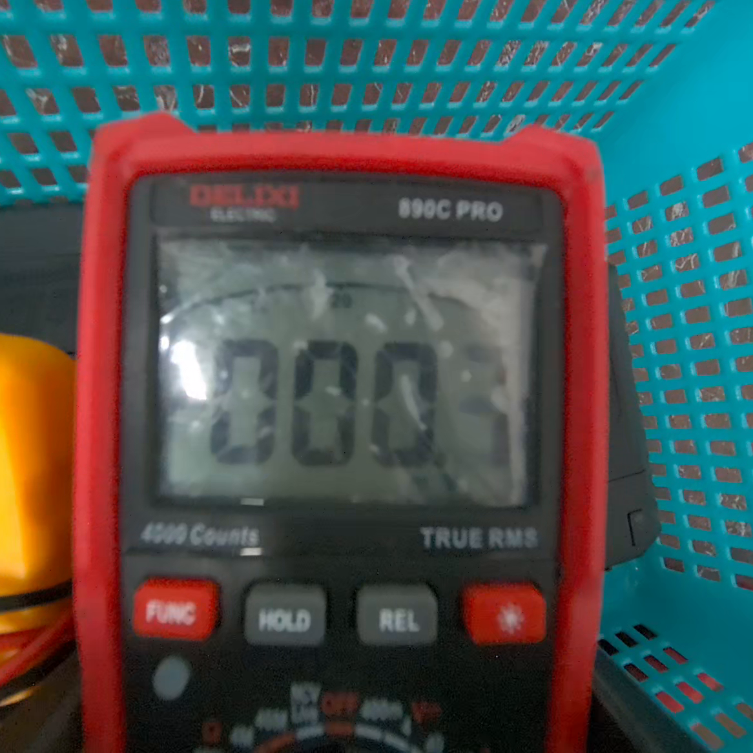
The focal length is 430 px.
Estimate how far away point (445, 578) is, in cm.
6.3
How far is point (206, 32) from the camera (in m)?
0.111
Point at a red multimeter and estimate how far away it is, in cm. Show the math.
Position in the image: (376, 288)
Edge pixels: (77, 433), (606, 443)
Span in pixels = √((606 − 77)² + (443 − 433)²) = 529 px
True span ≈ 7.7 cm
Distance = focal length × true span / span in pixels = 430 × 7.7 / 529 = 6.3 cm
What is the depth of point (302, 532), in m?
0.063
